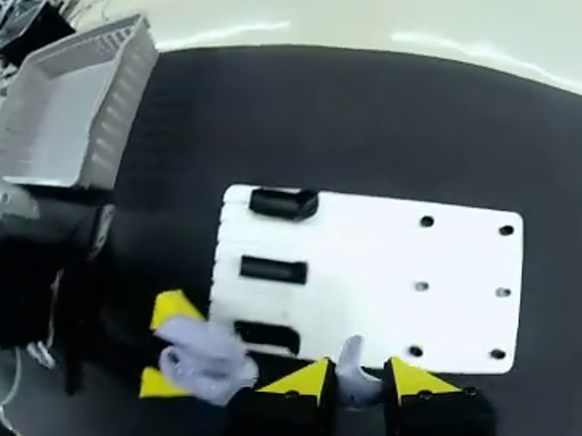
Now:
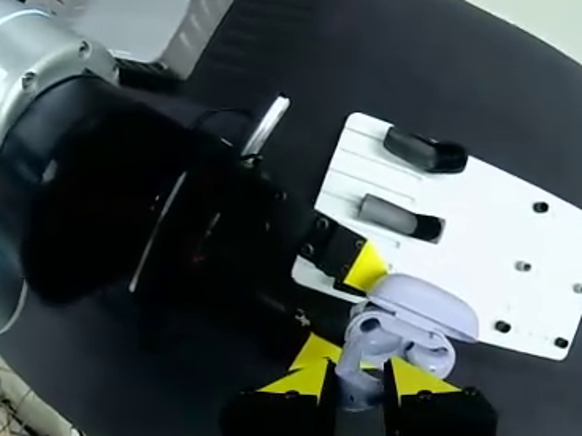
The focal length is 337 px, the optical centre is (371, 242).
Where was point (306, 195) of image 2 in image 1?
[207, 266]
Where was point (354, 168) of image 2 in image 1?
[236, 234]
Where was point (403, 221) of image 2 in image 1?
[278, 271]
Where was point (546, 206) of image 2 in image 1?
[431, 219]
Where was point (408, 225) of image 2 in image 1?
[284, 274]
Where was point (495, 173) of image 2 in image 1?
[365, 202]
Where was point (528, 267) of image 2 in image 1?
[427, 285]
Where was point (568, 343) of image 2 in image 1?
[508, 352]
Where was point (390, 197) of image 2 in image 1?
[266, 252]
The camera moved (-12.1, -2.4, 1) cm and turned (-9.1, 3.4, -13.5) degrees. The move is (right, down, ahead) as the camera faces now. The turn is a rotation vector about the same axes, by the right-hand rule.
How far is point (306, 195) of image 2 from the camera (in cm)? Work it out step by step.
Match in image 1: (207, 266)
Lens distortion: too large to triangulate
Depth by eye ≈ 28.4 cm
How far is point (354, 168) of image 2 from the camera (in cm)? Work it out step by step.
Match in image 1: (236, 234)
Lens distortion: too large to triangulate
Depth by eye ≈ 28.1 cm
